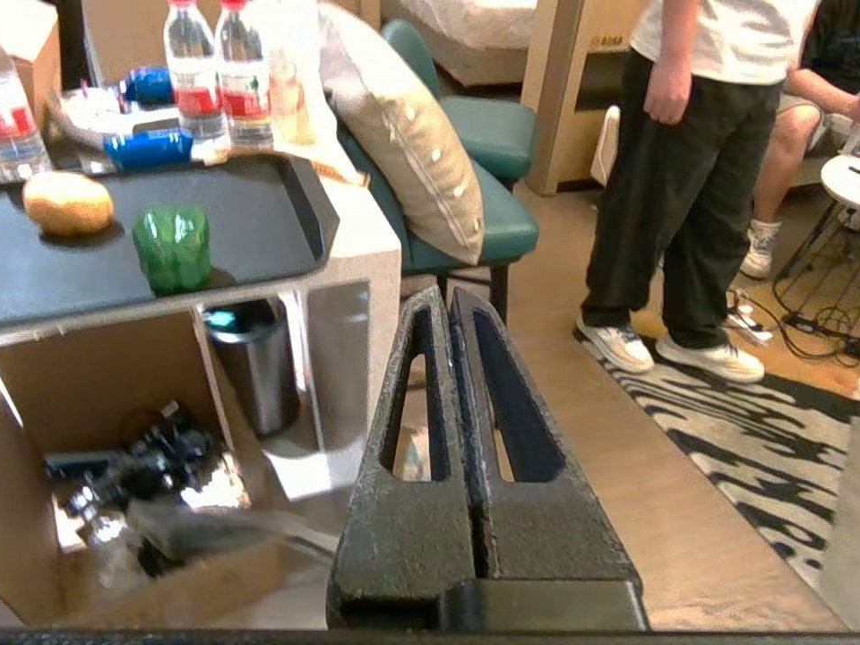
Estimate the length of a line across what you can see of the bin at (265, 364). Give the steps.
Actual span ≈ 15.0 cm
Edges: (229, 376), (291, 356)
Span in pixels = √((291 - 229)² + (376 - 356)²) = 65 px
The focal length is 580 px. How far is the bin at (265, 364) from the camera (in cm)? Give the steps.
Distance = focal length × actual span / span in pixels = 580 × 15.0 / 65 = 133.8 cm
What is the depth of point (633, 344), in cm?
176.7
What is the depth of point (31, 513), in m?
1.121
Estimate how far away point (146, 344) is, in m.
1.270
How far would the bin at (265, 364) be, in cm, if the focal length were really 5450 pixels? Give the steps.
Distance = focal length × actual span / span in pixels = 5450 × 15.0 / 65 = 1257.7 cm
